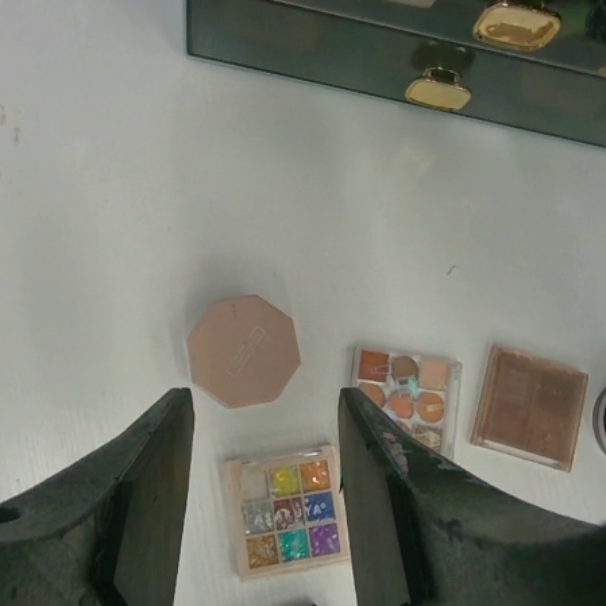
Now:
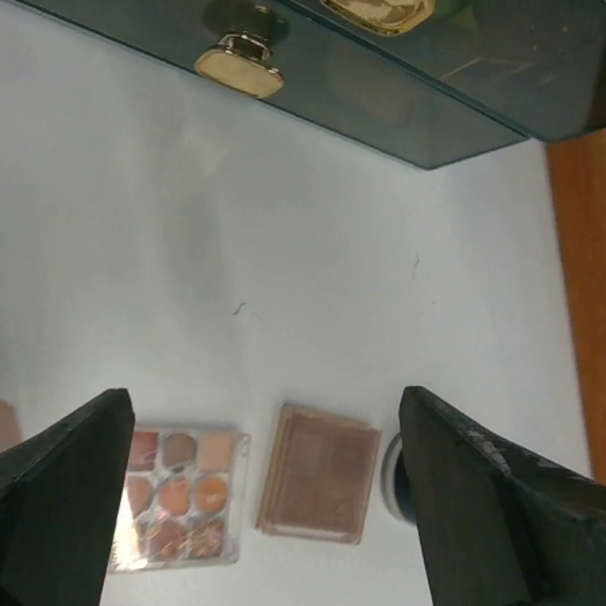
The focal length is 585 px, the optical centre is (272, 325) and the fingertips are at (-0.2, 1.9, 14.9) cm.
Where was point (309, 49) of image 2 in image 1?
[502, 70]
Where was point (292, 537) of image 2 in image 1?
[503, 454]
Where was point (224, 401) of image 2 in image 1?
[441, 335]
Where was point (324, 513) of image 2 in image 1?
[532, 439]
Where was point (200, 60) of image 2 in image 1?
[408, 90]
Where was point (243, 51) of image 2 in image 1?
[439, 78]
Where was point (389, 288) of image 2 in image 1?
[593, 254]
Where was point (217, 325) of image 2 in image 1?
[433, 281]
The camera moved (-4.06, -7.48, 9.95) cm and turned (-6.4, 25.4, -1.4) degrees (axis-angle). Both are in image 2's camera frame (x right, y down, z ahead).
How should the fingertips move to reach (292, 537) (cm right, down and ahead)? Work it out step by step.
Same point in image 1: (503, 454)
Lens distortion: small
Without the rotation = (503, 454) rotated by (6.4, -25.4, 1.4) degrees = (229, 382)
Disparity in y = 382 - 537 = -155 px
Pixels from centre = 382 - 325 = 57 px
Depth = (focal length * move down - pixels from centre * move ahead) / disparity = (585 * (-7.48) - 57 * 9.95) / (-155) = (-4375.8 - 567.15) / (-155) = -4942.95 / (-155) = 31.9 cm
Right of the camera = (x - centre x) * depth / focal length = (292 - 272) * 31.9 / 585 = 1.1 cm
Down from the camera = (y - centre y) * depth / focal length = (537 - 325) * 31.9 / 585 = 11.6 cm
From the fingertips = (right, down, depth) - fingertips = (1.1, 11.6, 31.9) - (-0.2, 1.9, 14.9) = (1.3, 9.7, 17.0) cm
Between the fingers? no
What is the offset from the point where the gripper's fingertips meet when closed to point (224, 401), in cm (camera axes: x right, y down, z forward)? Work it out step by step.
Same point in image 1: (441, 335)
Lens distortion: small
Without the rotation = (441, 335) rotated by (6.4, -25.4, 1.4) degrees = (177, 270)
Disparity in y = 270 - 401 = -131 px
Pixels from centre = 270 - 325 = -55 px
Depth = (focal length * move down - pixels from centre * move ahead) / disparity = (585 * (-7.48) - (-55) * 9.95) / (-131) = (-4375.8 - (-547.25)) / (-131) = -3828.55 / (-131) = 29.2 cm
Right of the camera = (x - centre x) * depth / focal length = (224 - 272) * 29.2 / 585 = -2.4 cm
Down from the camera = (y - centre y) * depth / focal length = (401 - 325) * 29.2 / 585 = 3.8 cm
From the fingertips = (right, down, depth) - fingertips = (-2.4, 3.8, 29.2) - (-0.2, 1.9, 14.9) = (-2.2, 1.9, 14.3) cm
Between the fingers? no
